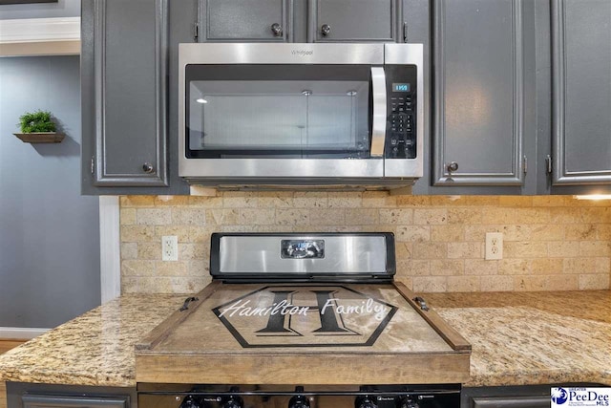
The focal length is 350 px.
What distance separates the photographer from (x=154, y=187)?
1252mm

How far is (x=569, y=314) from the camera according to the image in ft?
4.31

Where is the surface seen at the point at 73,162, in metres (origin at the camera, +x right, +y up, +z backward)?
(-2.18, 0.38, -3.24)

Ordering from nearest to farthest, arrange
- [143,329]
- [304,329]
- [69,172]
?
[304,329], [143,329], [69,172]

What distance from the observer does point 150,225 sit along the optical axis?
1.58 metres

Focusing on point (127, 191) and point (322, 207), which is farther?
point (322, 207)

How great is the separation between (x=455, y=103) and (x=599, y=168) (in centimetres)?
54

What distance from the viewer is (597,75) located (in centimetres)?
121

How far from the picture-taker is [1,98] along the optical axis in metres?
3.29

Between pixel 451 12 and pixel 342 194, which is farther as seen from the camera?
pixel 342 194

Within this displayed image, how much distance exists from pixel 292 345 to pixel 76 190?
3.22m

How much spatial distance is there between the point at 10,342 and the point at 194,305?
126 inches

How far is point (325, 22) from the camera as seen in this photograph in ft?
3.99

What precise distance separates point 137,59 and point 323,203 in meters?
0.91

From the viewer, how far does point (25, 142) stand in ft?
10.6

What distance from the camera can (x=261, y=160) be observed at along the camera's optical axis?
3.79 ft

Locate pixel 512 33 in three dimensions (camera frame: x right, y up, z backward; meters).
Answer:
(0.73, 0.60, -1.23)

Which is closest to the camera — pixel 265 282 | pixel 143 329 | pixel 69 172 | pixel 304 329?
pixel 304 329

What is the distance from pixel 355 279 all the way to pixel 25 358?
1.10m

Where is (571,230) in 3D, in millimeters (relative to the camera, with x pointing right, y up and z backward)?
(1219, -123, -1587)

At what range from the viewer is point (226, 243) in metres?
1.45

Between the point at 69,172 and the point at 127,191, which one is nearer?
the point at 127,191

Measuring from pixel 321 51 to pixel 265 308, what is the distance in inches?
34.6
